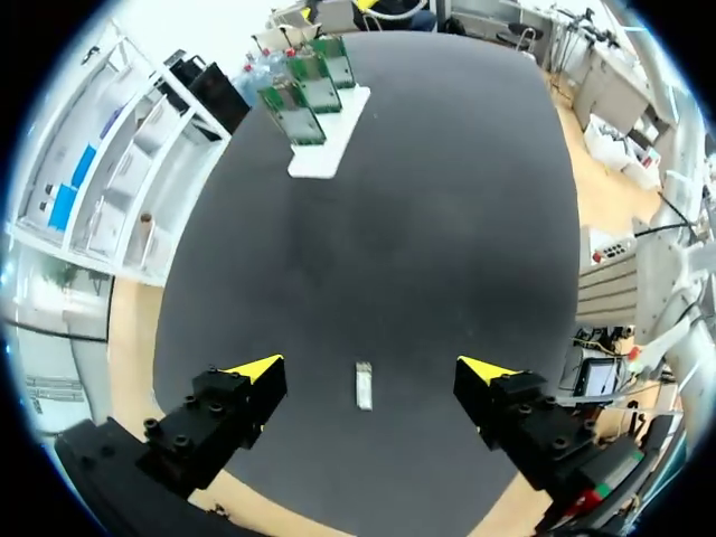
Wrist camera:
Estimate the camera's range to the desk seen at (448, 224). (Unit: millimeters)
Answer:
276 millimeters.
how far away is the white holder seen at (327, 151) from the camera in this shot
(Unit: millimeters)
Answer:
329 millimeters.
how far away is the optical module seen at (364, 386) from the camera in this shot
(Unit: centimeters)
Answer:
24.5 centimeters.
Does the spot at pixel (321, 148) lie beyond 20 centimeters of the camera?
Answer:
Yes.
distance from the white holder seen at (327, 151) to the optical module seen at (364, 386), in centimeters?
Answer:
33.5 centimeters.
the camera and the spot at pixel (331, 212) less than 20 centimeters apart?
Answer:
No.
